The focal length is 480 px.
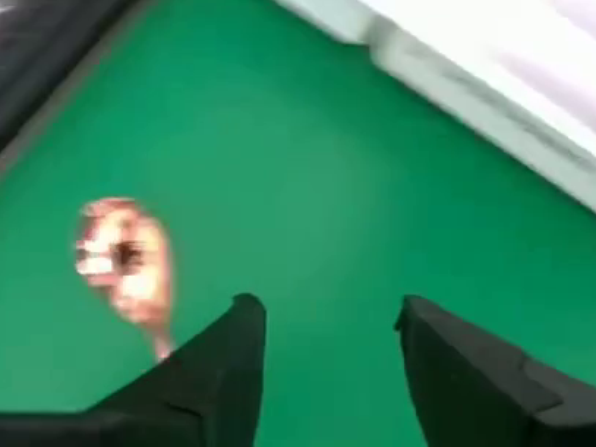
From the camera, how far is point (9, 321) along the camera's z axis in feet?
0.638

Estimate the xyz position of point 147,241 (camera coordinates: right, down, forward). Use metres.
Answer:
(-0.068, 0.008, 0.212)

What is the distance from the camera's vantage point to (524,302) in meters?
0.250

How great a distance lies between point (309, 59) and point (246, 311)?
7.88 inches

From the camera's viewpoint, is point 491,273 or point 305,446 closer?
point 305,446

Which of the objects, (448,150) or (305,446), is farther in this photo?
(448,150)

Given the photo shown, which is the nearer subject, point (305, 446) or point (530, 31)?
point (305, 446)

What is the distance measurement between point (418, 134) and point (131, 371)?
0.189 m

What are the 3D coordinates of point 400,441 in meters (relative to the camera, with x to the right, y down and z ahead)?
(0.047, 0.101, 0.216)

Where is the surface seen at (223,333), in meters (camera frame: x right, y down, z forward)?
(-0.013, 0.019, 0.082)

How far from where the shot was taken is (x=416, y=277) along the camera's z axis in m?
0.241

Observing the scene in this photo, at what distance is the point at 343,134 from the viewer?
255 mm

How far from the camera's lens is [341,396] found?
0.216 meters

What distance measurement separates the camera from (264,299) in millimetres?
221

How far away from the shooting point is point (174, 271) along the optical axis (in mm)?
215

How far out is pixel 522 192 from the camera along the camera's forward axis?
0.880ft

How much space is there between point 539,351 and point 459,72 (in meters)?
0.147

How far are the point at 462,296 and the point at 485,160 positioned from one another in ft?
0.263

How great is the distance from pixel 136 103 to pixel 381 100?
0.130 metres

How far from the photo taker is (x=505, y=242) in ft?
0.845
